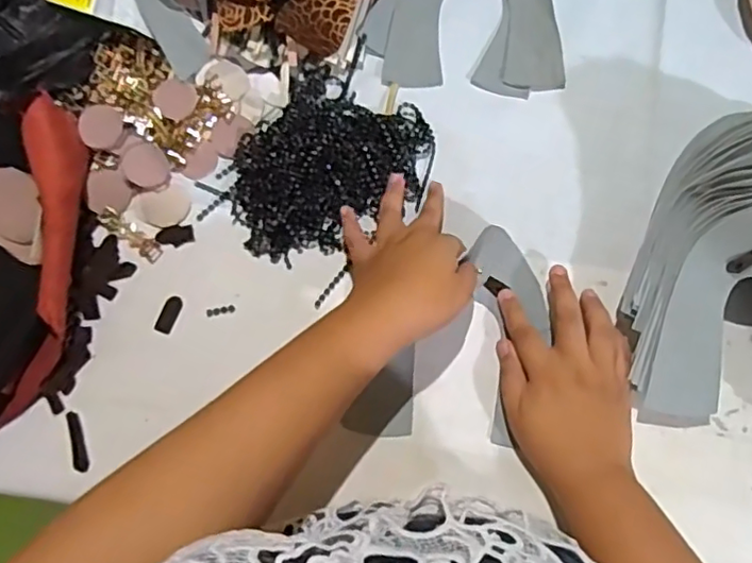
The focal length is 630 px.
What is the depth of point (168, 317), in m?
0.473
